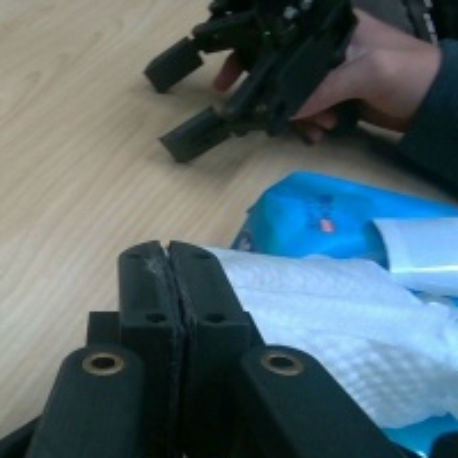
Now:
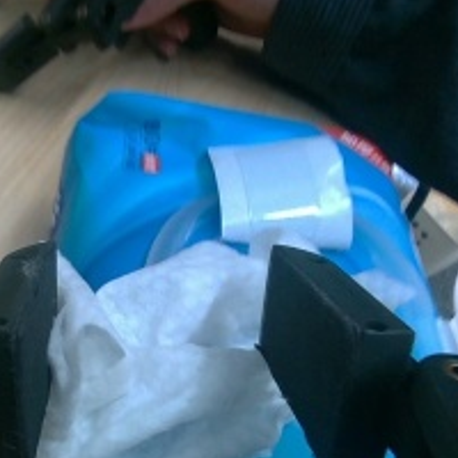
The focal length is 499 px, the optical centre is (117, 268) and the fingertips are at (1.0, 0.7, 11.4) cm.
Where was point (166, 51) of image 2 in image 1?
[312, 137]
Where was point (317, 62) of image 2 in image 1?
[451, 155]
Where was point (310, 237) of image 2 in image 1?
out of view
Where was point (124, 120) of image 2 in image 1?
[304, 193]
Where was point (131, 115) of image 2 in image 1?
[310, 190]
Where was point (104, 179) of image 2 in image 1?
[291, 236]
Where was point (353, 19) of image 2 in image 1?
out of view
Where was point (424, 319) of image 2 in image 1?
out of view
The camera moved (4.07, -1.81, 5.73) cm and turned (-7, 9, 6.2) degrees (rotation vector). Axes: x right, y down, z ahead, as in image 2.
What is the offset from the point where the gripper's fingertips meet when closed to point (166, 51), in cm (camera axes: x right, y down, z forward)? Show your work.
Match in image 1: (312, 137)
Lens distortion: small
Without the rotation = (312, 137) rotated by (7, -9, -6.2) degrees = (214, 61)
Parallax in x = 214 - 166 = 48 px
Pixels from centre = 214 - 117 = 97 px
Depth = (focal length * move right - pixels from centre * move ahead) / parallax = (499 * 4.07 - 97 * 5.73) / 48 = (2030.93 - 555.81) / 48 = 1475.12 / 48 = 30.7 cm
Right of the camera = (x - centre x) * depth / focal length = (166 - 117) * 30.7 / 499 = 3.0 cm
Down from the camera = (y - centre y) * depth / focal length = (51 - 268) * 30.7 / 499 = -13.4 cm
Offset = (right, down, depth) - fingertips = (3.0, -13.4, 30.7) - (1.0, 0.7, 11.4) = (2.0, -14.1, 19.3) cm
Between the fingers? no
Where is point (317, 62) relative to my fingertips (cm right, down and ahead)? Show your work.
Match in image 1: (451, 155)
Lens distortion: small, but the shift is too small to rely on once the turn is undone
Depth ~ 27.4 cm
Right of the camera = (x - centre x) * depth / focal length = (317 - 117) * 27.4 / 499 = 11.0 cm
Down from the camera = (y - centre y) * depth / focal length = (62 - 268) * 27.4 / 499 = -11.3 cm
Offset = (right, down, depth) - fingertips = (11.0, -11.3, 27.4) - (1.0, 0.7, 11.4) = (10.0, -12.0, 16.0) cm
Between the fingers? no
